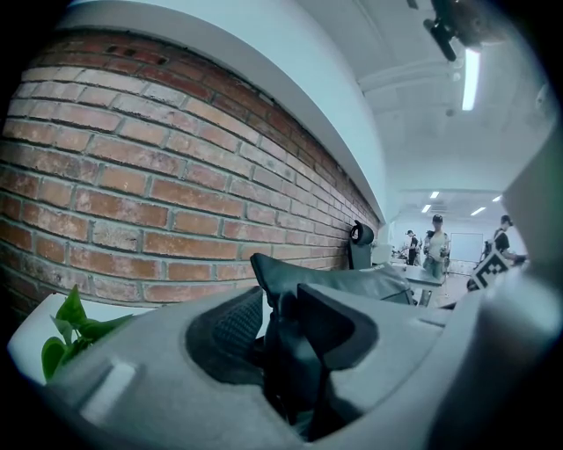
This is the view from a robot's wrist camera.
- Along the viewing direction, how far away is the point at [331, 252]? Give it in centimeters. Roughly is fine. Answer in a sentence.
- The point at [331, 252] sits about 75 centimetres away.
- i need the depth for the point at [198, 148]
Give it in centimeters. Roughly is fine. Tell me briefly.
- Maybe 27 centimetres.
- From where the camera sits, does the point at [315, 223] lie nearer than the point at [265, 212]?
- nope
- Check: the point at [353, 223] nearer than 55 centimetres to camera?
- nope
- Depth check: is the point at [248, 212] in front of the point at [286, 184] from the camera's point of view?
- yep
